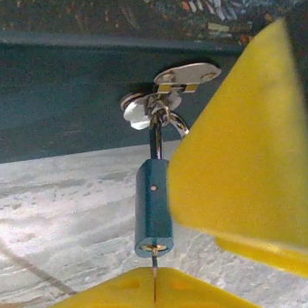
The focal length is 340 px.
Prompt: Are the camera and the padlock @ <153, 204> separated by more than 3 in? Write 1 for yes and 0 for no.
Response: 1

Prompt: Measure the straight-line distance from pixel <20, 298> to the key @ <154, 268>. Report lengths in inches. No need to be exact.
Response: Roughly 2 in in a straight line.

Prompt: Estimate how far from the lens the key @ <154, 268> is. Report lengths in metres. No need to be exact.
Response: Roughly 0.09 m from the viewpoint.

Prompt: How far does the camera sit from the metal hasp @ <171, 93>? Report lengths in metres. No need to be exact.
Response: The camera is 0.10 m from the metal hasp @ <171, 93>.

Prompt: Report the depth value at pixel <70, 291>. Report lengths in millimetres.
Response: It's about 121 mm away.

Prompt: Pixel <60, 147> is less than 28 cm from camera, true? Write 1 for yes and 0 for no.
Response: 1

